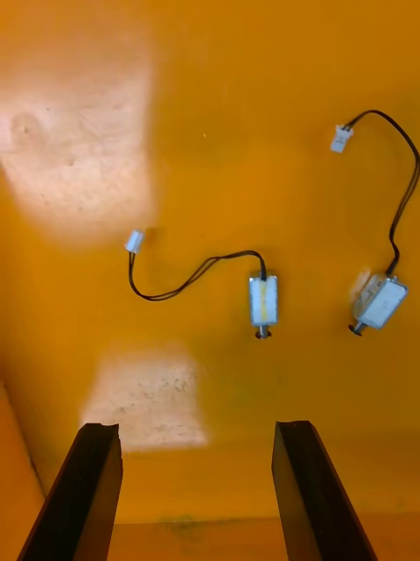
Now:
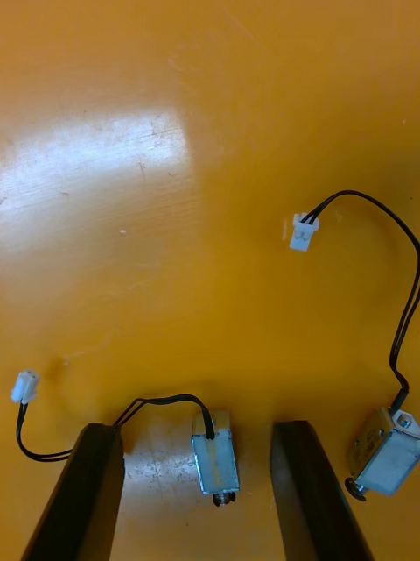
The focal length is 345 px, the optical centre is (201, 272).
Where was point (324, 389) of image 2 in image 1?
[340, 259]
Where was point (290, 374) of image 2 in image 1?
[318, 247]
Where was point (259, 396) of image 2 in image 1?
[295, 263]
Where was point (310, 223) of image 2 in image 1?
[347, 130]
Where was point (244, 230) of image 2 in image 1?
[298, 137]
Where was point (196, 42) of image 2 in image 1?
out of view
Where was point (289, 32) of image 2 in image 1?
out of view
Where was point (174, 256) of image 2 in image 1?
[246, 154]
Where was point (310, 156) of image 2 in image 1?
[350, 85]
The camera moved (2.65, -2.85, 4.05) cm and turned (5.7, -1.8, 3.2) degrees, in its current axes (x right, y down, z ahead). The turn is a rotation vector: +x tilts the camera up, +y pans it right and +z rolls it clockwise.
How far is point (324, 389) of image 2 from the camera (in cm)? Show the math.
Match in image 1: (340, 259)
Lens distortion: small
Corrected for the turn = (340, 259) rotated by (-5.7, 1.8, -3.2) degrees = (353, 285)
Shift in y = 285 - 389 = -104 px
Pixels from centre = 285 - 272 = 13 px
Depth = (focal length * move down - pixels from centre * move ahead) / shift = (345 * (-2.85) - 13 * 4.05) / (-104) = (-983.25 - 52.65) / (-104) = -1035.9 / (-104) = 10.0 cm
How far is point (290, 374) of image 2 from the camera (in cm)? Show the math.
Match in image 1: (318, 247)
Lens distortion: small
Corrected for the turn = (318, 247) rotated by (-5.7, 1.8, -3.2) degrees = (329, 274)
Shift in y = 274 - 374 = -100 px
Pixels from centre = 274 - 272 = 2 px
Depth = (focal length * move down - pixels from centre * move ahead) / shift = (345 * (-2.85) - 2 * 4.05) / (-100) = (-983.25 - 8.1) / (-100) = -991.35 / (-100) = 9.9 cm
